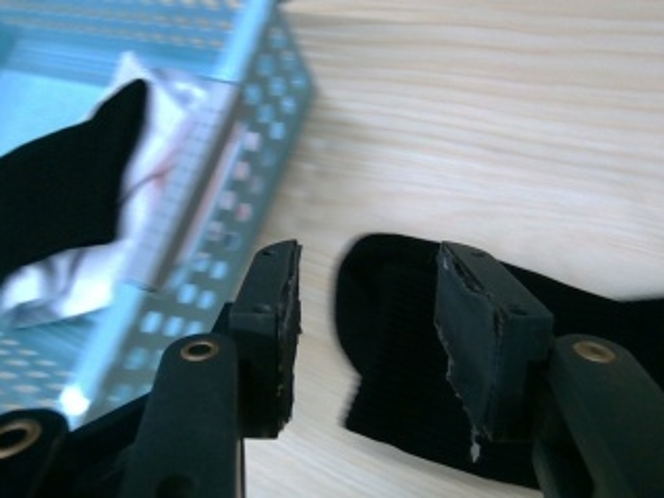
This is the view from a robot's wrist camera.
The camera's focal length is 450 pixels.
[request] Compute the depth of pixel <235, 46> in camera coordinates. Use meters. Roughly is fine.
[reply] around 0.17 m
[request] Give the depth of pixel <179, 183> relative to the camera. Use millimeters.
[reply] around 157 mm
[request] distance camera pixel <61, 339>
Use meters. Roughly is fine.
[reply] around 0.25 m
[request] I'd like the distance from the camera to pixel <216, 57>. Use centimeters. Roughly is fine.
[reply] around 27 cm
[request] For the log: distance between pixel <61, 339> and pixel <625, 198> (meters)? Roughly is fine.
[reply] around 0.29 m
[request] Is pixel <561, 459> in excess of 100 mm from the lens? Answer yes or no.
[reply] no
